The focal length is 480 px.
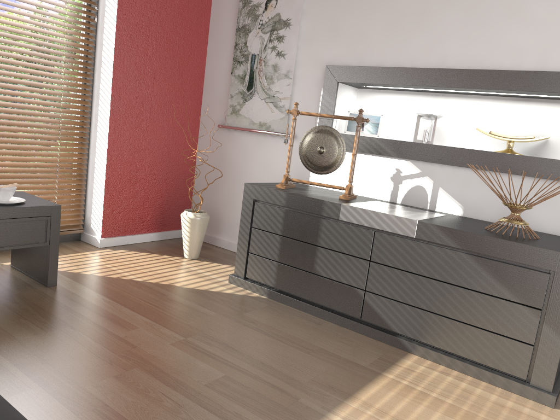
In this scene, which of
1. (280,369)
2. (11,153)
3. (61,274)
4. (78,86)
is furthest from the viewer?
(78,86)

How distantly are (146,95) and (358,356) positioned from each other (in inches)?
89.4

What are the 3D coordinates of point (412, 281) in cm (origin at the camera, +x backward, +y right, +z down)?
(-223, 61, 33)

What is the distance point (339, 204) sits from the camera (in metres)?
2.43

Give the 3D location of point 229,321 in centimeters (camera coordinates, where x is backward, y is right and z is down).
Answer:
(-232, -24, 54)

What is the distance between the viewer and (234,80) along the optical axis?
3526mm

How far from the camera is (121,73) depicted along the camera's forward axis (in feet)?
10.4

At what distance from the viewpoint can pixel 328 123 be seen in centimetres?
307

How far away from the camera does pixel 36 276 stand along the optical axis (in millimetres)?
2521

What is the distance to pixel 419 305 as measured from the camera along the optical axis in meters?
2.21

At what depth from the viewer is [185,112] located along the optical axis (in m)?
3.65

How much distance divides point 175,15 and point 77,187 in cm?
137

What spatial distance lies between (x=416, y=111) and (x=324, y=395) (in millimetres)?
1908

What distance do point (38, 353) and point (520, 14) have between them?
2.65 metres

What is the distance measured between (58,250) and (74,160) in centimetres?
95

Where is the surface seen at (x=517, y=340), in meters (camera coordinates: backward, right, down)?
(-1.98, 0.97, 0.53)

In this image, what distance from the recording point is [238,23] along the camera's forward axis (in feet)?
11.4

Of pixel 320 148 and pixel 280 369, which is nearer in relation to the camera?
pixel 280 369

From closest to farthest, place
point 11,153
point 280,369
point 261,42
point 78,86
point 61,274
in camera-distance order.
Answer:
point 280,369 < point 61,274 < point 11,153 < point 78,86 < point 261,42

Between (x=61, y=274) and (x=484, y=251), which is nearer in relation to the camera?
(x=484, y=251)

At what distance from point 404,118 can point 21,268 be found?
2.39 meters

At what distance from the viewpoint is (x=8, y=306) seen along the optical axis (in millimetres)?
2176

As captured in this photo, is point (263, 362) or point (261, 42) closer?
point (263, 362)
